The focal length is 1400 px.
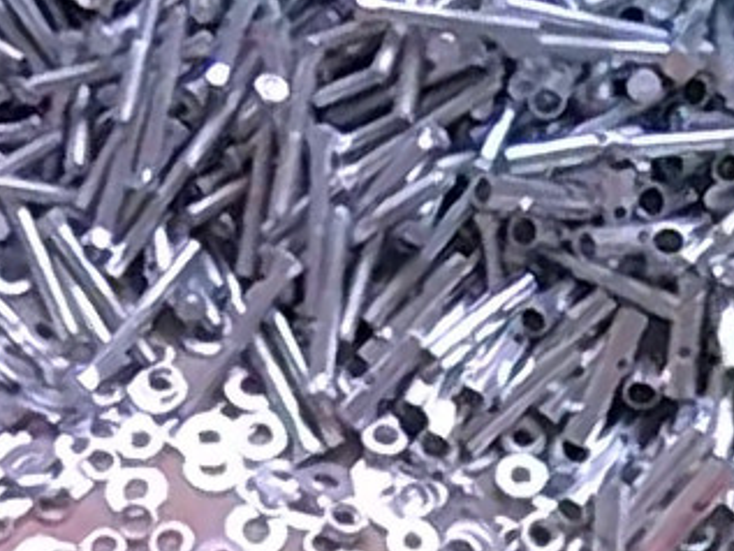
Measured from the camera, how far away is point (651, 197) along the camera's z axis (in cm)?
41.0

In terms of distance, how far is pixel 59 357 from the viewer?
419mm

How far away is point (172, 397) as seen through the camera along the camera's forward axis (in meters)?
0.417

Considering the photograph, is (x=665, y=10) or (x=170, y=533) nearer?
(x=170, y=533)

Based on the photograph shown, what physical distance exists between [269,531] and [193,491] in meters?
0.025

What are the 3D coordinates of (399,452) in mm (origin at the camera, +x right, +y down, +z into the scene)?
(9, 52, 406)

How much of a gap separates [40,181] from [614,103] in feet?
0.587

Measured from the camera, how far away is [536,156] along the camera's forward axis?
412 millimetres

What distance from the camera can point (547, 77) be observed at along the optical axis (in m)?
0.420

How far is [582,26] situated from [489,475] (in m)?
0.137

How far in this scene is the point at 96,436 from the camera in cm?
40.4

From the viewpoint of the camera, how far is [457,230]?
0.426 m

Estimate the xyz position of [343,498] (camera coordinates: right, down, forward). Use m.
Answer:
(-0.007, 0.064, 0.398)

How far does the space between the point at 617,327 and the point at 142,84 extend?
163 millimetres

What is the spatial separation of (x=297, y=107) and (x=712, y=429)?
0.517 ft

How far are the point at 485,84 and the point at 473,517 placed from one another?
0.130 metres

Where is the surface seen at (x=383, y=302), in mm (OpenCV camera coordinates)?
(5, 8, 419)

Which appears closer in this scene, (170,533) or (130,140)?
(170,533)

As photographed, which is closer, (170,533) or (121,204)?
(170,533)

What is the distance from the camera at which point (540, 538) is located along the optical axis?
396 millimetres

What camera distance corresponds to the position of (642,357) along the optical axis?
41.0cm
